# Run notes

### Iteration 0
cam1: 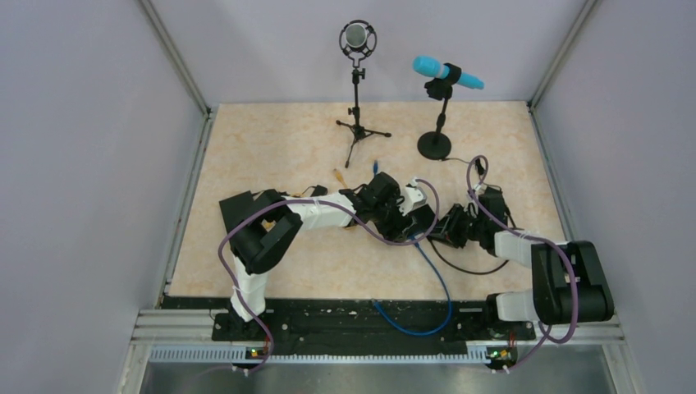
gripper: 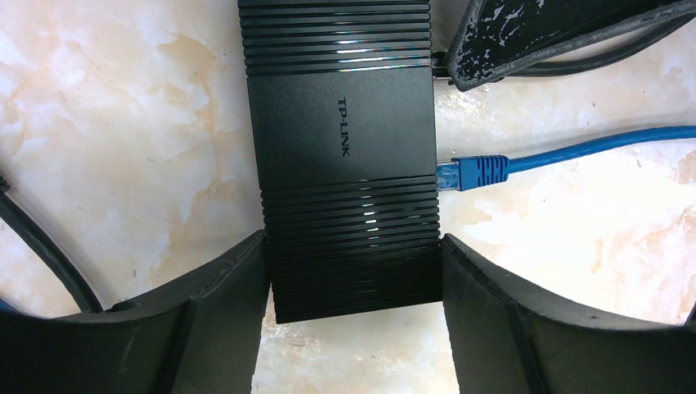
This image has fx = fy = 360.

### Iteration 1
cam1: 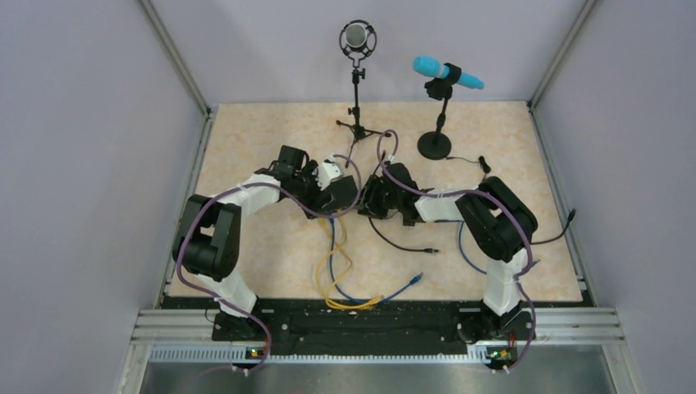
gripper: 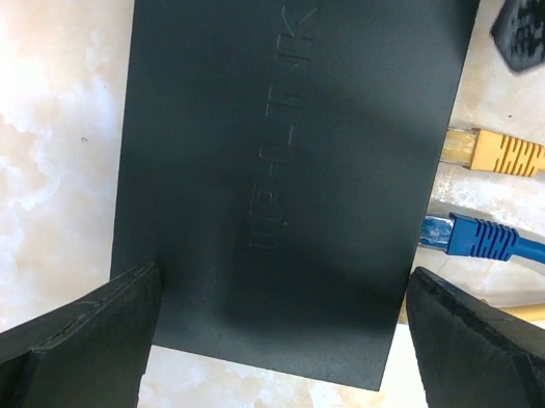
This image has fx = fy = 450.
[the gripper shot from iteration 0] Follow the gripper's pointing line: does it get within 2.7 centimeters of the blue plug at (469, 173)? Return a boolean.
False
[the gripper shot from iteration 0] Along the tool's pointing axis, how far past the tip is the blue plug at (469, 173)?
1.7 centimeters.
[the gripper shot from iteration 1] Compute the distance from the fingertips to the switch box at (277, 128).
4.9 centimeters.
